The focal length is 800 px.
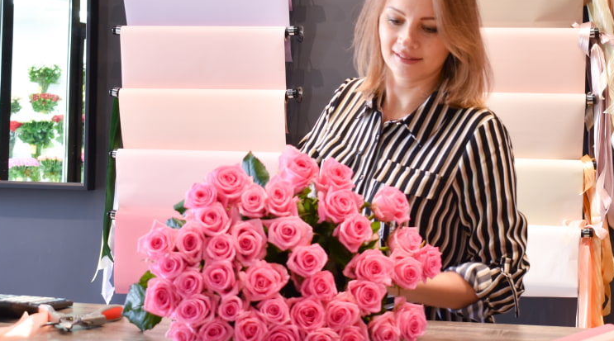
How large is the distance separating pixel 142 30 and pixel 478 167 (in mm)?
1624

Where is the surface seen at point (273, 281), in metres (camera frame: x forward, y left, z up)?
(0.98, 0.04, -0.14)

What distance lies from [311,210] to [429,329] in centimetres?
31

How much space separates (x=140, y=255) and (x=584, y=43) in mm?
1658

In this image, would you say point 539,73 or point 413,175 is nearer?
point 413,175

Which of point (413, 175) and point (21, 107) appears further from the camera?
point (21, 107)

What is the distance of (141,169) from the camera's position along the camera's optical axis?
278 cm

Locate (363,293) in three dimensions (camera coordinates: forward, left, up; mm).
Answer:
(1038, -73, -160)

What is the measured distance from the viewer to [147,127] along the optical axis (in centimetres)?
280

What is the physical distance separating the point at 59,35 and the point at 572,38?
1.82 meters

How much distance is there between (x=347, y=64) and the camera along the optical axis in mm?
2828

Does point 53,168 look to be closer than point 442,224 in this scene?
No

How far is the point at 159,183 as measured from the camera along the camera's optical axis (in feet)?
9.11

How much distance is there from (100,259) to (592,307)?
1.68 meters

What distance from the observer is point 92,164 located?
2.96 metres

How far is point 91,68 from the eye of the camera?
293 centimetres

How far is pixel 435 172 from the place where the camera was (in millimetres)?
1563

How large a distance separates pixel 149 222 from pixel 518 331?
1749 millimetres

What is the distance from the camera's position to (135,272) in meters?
2.78

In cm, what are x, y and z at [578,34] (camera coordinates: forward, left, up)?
(257, -88, 44)

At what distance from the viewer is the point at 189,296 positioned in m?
1.00
